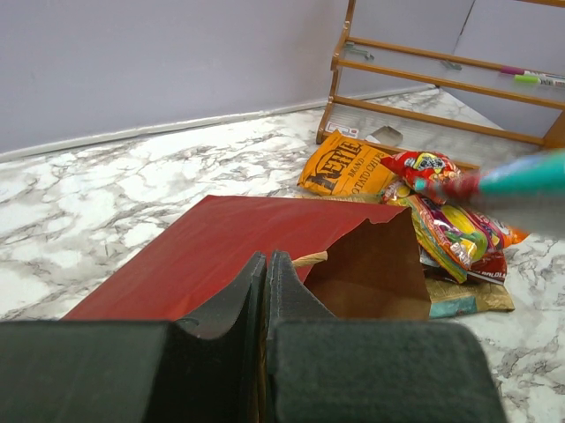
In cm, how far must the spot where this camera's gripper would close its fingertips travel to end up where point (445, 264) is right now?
36.5

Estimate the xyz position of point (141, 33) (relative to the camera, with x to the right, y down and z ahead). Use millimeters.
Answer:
(-249, -317, 592)

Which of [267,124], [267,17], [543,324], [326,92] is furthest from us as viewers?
[326,92]

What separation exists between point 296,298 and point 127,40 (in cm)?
65.6

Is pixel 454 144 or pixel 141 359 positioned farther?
pixel 454 144

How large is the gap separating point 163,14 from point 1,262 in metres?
0.46

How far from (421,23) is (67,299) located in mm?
919

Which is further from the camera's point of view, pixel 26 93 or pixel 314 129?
pixel 314 129

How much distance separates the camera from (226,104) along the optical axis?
29.70 inches

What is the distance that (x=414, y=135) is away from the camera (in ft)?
2.50

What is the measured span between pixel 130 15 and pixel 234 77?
0.720 feet

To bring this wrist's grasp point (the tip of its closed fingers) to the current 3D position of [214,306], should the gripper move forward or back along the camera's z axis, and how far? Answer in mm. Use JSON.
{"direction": "back", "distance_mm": 63}

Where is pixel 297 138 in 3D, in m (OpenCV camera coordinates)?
(0.023, -0.161, 0.720)

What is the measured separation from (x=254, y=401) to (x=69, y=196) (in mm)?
589

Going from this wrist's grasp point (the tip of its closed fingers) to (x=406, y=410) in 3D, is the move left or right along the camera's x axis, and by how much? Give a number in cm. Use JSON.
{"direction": "right", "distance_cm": 1.7}

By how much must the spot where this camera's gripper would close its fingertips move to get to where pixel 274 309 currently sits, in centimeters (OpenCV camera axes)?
(0.4, 0.4, -6.5)

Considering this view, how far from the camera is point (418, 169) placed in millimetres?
477

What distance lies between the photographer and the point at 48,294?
0.43 metres

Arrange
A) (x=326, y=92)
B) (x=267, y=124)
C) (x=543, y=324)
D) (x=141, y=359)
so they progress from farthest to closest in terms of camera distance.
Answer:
(x=326, y=92)
(x=267, y=124)
(x=543, y=324)
(x=141, y=359)

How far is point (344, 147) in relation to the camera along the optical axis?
0.64 m

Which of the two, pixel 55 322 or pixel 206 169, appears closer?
pixel 55 322

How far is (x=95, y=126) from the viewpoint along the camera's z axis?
667mm

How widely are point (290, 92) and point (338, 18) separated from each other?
18.3 cm

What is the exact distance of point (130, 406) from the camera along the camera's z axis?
0.03 metres

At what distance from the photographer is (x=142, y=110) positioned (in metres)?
0.68

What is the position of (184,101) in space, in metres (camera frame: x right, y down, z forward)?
(-0.207, -0.236, 0.710)

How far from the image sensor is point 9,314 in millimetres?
410
